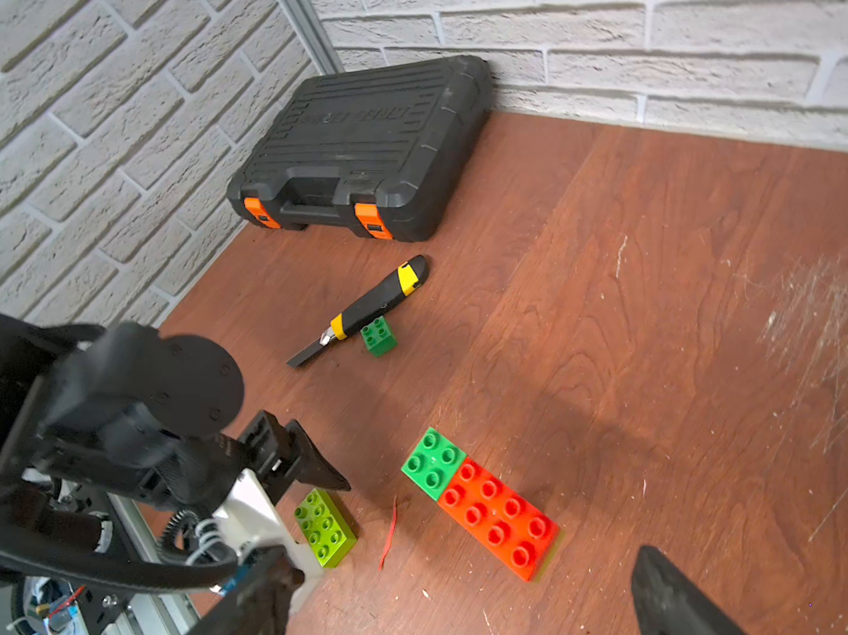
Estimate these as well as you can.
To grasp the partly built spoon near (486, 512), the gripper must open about 3.1 cm.
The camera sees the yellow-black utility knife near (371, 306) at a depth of 48.2 cm.
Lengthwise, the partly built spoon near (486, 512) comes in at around 9.3 cm.
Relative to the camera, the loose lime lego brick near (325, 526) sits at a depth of 37.2 cm.
